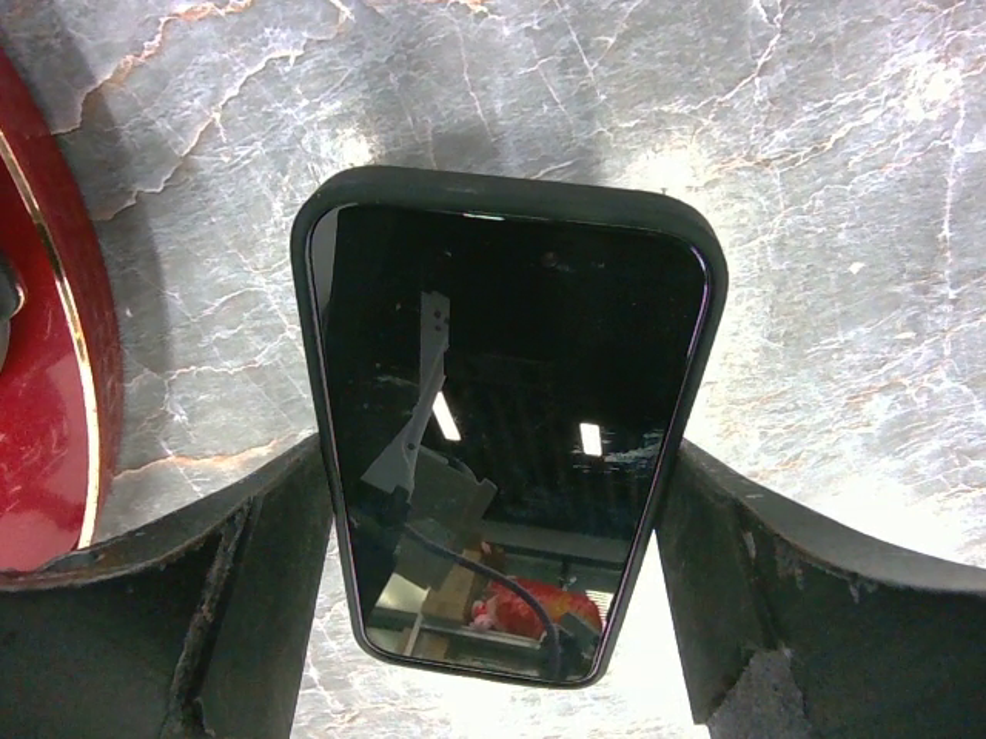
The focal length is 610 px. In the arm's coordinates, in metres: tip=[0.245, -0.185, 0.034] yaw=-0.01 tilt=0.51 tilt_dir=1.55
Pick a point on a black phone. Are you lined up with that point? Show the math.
Black phone: at (509, 331)
Where the gripper would land: (494, 447)
Offset right in the image: about 0.003 m
Offset up in the image: about 0.039 m
Image right, in the arm's axes = (cos(yaw), sin(yaw)) = (cos(-0.01), sin(-0.01)) = (1.000, -0.010)
Image up, in the arm's axes = (-sin(yaw), cos(yaw)) = (0.010, 1.000)
Move = offset right * image right + offset up * image up = 0.003 * (1.000, -0.010) + 0.039 * (0.010, 1.000) = (0.003, 0.039) m
Target = tip + move = (0.245, -0.185) + (0.003, 0.039) = (0.248, -0.146) m
Length of the move = sqrt(0.003^2 + 0.039^2) = 0.039 m
Lined up (within 0.02 m)? 0.039 >= 0.02, so no
